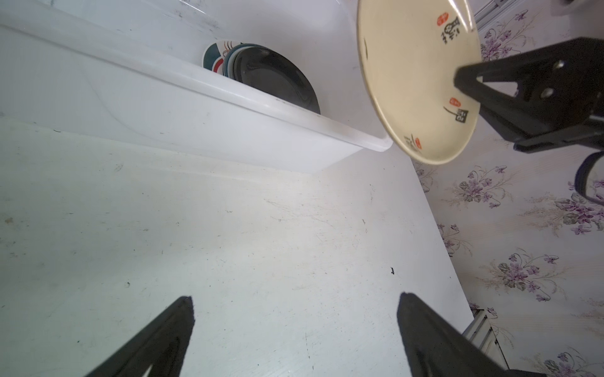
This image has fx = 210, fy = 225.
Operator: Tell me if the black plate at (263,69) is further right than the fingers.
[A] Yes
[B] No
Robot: [B]
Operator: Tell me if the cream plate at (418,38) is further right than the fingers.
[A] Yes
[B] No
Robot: [A]
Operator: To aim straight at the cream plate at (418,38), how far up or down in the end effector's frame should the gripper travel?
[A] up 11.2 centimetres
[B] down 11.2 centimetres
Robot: [A]
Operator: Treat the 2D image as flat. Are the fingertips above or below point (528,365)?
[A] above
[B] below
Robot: [A]
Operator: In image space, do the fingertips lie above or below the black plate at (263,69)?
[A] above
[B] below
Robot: [B]
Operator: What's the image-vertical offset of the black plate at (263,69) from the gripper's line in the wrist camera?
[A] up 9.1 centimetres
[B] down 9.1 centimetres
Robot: [A]
